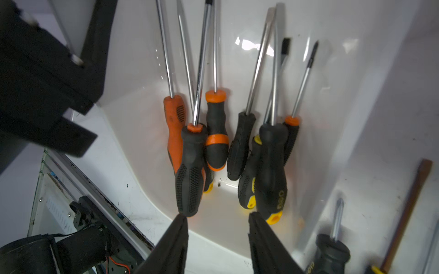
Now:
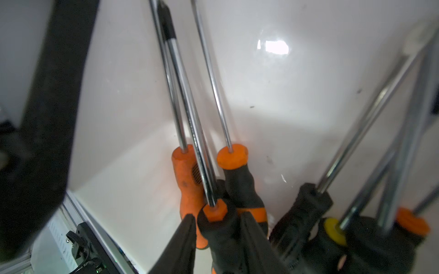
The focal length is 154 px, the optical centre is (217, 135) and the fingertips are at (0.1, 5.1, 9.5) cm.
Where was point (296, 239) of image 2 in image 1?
[238, 147]
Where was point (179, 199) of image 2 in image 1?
[167, 136]
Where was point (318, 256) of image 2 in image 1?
[253, 159]
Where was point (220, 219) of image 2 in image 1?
[198, 132]
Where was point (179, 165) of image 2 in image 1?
[168, 104]
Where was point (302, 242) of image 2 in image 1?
[243, 151]
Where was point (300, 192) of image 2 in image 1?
[239, 117]
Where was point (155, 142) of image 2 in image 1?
[149, 93]
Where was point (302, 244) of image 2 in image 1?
[243, 153]
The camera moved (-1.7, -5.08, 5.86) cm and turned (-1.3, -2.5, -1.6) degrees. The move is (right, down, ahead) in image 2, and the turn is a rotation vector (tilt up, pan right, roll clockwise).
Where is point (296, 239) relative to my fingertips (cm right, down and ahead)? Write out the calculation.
Same point in image 1: (238, 147)
Lens distortion: small
Without the rotation = (238, 147) rotated by (1.3, 2.5, 1.6) degrees = (245, 144)
Parallax in y = 144 - 239 = -95 px
Pixels from centre = 144 - 135 = 9 px
Depth = (focal length * move down - pixels from centre * move ahead) / parallax = (154 * (-5.08) - 9 * 5.86) / (-95) = (-782.32 - 52.74) / (-95) = -835.06 / (-95) = 8.8 cm
Right of the camera ≈ 4.5 cm
Down from the camera ≈ 5.6 cm
From the fingertips = (right, down, depth) - fingertips = (4.5, 5.6, 8.8) - (0.1, 5.1, 9.5) = (4.4, 0.5, -0.7) cm
Between the fingers? maybe
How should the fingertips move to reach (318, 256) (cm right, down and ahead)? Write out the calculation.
Same point in image 1: (253, 159)
Lens distortion: small
Without the rotation = (253, 159) rotated by (1.3, 2.5, 1.6) degrees = (259, 157)
Parallax in y = 157 - 256 = -99 px
Pixels from centre = 157 - 135 = 22 px
Depth = (focal length * move down - pixels from centre * move ahead) / parallax = (154 * (-5.08) - 22 * 5.86) / (-99) = (-782.32 - 128.92) / (-99) = -911.24 / (-99) = 9.2 cm
Right of the camera ≈ 6.1 cm
Down from the camera ≈ 6.8 cm
From the fingertips = (right, down, depth) - fingertips = (6.1, 6.8, 9.2) - (0.1, 5.1, 9.5) = (6.0, 1.7, -0.3) cm
Between the fingers? no
